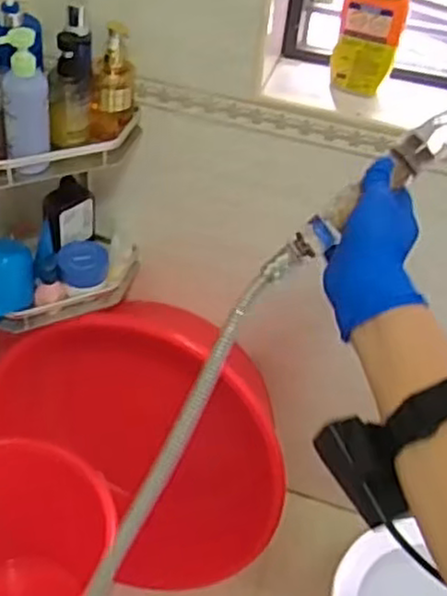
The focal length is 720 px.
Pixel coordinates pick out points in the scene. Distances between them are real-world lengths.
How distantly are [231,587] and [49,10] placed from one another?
3.652 ft

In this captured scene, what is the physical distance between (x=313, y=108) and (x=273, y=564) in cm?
90.2

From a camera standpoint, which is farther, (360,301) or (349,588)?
(349,588)

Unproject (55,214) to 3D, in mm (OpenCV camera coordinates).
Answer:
(-275, -137, 1158)

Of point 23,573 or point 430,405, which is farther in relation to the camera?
point 23,573

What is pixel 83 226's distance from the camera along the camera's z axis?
120.5 cm

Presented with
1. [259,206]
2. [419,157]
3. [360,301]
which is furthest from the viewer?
[259,206]

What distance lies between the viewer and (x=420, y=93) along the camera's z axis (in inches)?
39.69

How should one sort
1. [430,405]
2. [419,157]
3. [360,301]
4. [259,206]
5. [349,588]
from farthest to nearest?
1. [259,206]
2. [349,588]
3. [419,157]
4. [360,301]
5. [430,405]

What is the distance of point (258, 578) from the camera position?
57.26 inches

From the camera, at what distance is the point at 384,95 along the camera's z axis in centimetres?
103.7

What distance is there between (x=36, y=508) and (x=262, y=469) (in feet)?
1.328

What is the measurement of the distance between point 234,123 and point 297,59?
159mm

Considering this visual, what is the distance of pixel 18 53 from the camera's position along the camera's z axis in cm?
89.1

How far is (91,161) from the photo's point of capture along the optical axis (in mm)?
1031

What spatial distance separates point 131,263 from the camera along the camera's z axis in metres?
1.248

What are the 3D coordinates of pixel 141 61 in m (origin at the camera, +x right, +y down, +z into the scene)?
(-0.122, -0.351, 1.040)

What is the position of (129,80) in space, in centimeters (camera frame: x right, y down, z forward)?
(-14.1, -32.5, 105.2)

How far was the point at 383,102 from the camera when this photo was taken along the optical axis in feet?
3.414

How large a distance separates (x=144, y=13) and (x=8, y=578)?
102.1 cm

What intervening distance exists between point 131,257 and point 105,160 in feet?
0.825

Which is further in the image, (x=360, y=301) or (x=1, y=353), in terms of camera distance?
(x=1, y=353)

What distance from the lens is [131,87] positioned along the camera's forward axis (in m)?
1.056
